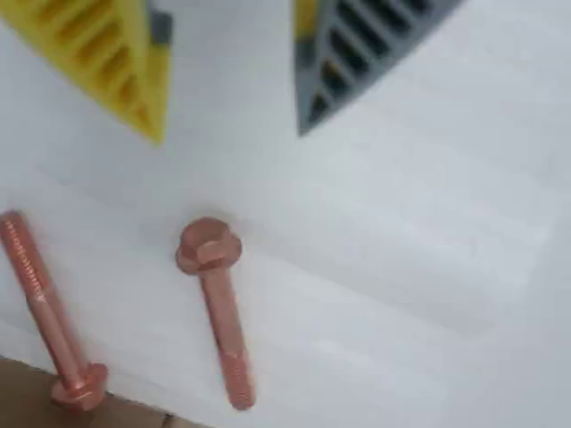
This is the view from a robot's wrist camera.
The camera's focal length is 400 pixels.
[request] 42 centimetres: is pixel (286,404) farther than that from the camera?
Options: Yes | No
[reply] No
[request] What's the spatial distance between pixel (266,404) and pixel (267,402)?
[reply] 0.1 centimetres
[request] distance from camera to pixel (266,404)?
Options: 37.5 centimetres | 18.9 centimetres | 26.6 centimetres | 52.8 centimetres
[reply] 18.9 centimetres
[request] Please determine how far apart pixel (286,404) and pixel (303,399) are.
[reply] 0.8 centimetres
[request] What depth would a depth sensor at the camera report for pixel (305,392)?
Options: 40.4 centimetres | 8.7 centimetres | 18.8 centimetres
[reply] 18.8 centimetres
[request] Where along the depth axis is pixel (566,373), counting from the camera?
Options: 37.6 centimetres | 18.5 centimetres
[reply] 18.5 centimetres
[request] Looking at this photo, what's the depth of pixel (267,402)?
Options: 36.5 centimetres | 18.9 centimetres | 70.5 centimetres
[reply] 18.9 centimetres
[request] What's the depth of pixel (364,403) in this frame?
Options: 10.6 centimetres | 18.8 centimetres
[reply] 18.8 centimetres
